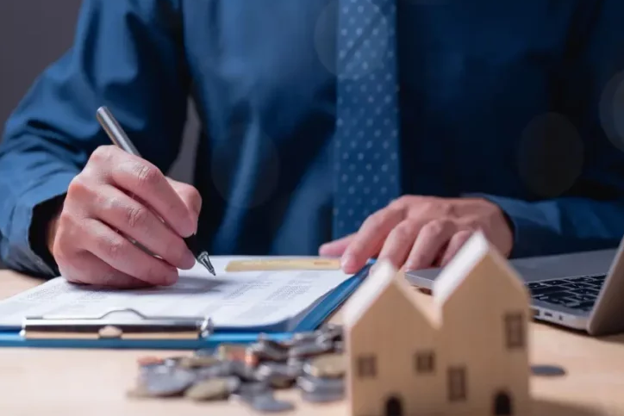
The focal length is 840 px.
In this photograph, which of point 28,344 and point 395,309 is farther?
point 28,344

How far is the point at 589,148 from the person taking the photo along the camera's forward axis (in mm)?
1499

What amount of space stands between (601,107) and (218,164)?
0.69m

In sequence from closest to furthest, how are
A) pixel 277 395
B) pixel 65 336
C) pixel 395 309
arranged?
pixel 395 309
pixel 277 395
pixel 65 336

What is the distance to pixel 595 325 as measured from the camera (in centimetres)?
65

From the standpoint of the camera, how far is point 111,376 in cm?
56

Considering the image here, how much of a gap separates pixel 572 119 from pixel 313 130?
496 mm

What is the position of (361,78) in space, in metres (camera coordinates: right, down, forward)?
(0.08, -0.21, 1.36)

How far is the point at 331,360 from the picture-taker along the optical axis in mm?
541

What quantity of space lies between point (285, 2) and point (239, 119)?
22 cm

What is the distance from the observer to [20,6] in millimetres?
2015

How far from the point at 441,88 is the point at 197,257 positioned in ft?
2.18

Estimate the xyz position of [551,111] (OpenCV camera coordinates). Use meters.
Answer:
(0.44, -0.18, 1.53)

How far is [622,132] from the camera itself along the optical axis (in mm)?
1487

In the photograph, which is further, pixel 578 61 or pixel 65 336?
pixel 578 61

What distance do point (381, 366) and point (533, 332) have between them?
266 mm

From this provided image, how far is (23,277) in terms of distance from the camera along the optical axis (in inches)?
40.5

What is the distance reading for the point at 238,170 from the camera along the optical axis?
1.49m

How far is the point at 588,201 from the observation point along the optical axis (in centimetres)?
134

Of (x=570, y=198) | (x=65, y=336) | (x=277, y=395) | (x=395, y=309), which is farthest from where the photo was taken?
(x=570, y=198)

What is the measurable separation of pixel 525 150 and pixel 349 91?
0.36 meters

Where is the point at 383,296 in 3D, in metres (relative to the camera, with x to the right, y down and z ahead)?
(0.04, 0.05, 0.44)
